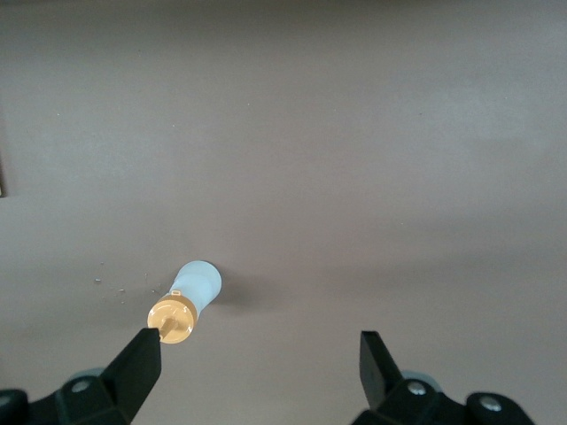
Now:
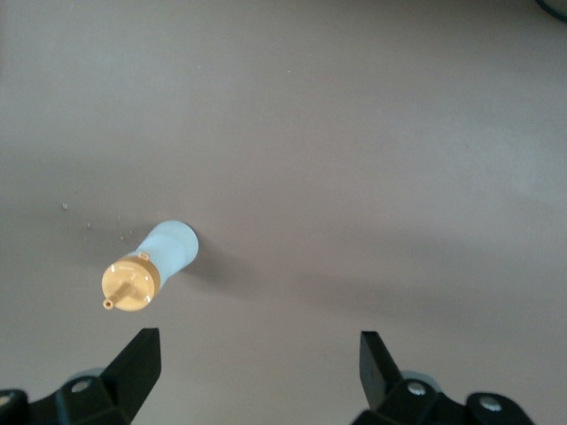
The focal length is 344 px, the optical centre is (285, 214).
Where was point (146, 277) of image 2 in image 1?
[184, 309]
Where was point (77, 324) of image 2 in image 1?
hidden
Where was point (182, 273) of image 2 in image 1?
[214, 304]
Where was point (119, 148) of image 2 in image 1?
[128, 215]
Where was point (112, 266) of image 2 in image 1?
[152, 310]
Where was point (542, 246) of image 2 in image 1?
[521, 177]
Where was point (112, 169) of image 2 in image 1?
[127, 235]
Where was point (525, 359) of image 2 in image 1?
[548, 283]
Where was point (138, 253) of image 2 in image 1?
[171, 292]
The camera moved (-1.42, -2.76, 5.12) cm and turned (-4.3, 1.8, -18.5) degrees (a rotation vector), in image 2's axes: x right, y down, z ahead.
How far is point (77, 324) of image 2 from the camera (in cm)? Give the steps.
Match in image 1: hidden, so can't triangulate
Estimated depth ≈ 52.1 cm
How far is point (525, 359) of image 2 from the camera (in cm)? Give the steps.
Match in image 1: (548, 283)
Lens distortion: small
With the camera's turn undone = (548, 283) rotated by (4.3, -1.8, 18.5) degrees = (497, 330)
Parallax in y = 330 − 359 = -29 px
Pixels from centre = 330 − 214 = 116 px
Depth = (focal length × move down − pixels from centre × move ahead) ÷ parallax = (344 × (-2.76) − 116 × 5.12) ÷ (-29) = (-949.44 − 593.92) ÷ (-29) = -1543.36 ÷ (-29) = 53.2 cm
